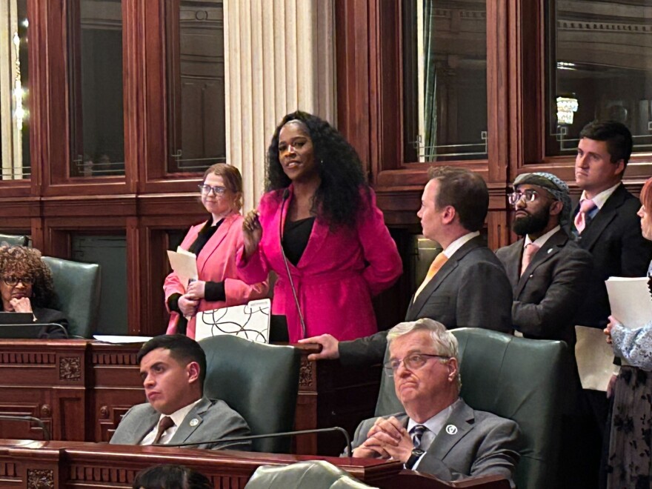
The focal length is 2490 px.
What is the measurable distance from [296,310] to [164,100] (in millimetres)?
4224

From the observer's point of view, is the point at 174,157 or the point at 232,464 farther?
the point at 174,157

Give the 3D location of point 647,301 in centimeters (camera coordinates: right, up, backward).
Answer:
(97, -17, -747)

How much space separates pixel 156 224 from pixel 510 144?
10.4ft

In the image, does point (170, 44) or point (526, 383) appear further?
point (170, 44)

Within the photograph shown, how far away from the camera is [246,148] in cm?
1201

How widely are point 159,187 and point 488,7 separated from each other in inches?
118

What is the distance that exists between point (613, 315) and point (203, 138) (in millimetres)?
5831

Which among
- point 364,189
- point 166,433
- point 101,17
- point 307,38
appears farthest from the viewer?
point 101,17

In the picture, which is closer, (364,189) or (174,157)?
(364,189)

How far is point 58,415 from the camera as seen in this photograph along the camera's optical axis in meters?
9.71

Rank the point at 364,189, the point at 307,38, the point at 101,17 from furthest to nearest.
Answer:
the point at 101,17, the point at 307,38, the point at 364,189

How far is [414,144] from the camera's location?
11.7 metres

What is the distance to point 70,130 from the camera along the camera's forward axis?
1430 cm

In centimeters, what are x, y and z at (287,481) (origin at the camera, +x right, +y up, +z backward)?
(-7, -45, -471)

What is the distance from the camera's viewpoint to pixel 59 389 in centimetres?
973

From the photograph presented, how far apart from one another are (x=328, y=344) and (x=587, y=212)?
1024 millimetres

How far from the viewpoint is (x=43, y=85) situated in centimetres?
1425

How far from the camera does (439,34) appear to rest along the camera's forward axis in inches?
452

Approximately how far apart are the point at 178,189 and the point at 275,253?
3926 millimetres

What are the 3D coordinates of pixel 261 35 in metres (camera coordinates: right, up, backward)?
(-0.31, 1.00, -11.90)

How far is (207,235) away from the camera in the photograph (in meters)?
10.4

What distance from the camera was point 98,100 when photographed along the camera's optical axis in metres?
14.2
